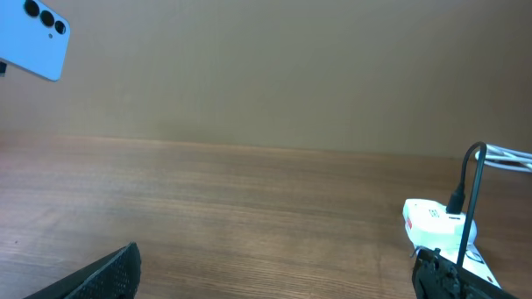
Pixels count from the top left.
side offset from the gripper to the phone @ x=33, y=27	left 204 mm
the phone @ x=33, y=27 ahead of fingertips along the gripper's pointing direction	185 mm
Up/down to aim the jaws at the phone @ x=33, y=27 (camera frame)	up
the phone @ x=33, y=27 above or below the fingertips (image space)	above
